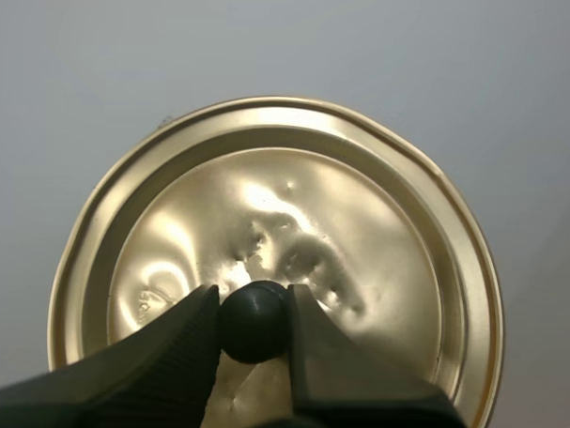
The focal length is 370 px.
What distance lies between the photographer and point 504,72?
352 millimetres

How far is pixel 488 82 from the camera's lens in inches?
13.91

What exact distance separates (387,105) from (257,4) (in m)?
0.16

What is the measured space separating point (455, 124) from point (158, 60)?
306 millimetres

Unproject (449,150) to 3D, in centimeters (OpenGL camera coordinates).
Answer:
(15.9, 6.2, -34.8)

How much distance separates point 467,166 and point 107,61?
370mm

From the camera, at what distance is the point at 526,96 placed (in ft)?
1.12

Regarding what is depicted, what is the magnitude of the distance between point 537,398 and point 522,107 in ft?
1.25

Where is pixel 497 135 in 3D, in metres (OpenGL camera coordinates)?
(0.206, 0.076, -0.347)

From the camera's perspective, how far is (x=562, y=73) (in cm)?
34.1

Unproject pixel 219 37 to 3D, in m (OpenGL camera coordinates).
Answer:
(-0.065, 0.176, -0.360)

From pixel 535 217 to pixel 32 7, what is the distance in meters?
0.55

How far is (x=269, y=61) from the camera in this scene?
362 mm

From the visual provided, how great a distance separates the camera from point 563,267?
40.3 centimetres

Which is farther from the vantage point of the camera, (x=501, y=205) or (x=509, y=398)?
(x=509, y=398)

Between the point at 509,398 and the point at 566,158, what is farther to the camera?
the point at 509,398

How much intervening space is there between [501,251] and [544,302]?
0.10 m

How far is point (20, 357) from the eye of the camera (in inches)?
16.80

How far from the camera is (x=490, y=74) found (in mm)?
353

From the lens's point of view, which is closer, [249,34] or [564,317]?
[249,34]

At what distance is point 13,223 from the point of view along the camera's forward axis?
0.39 m
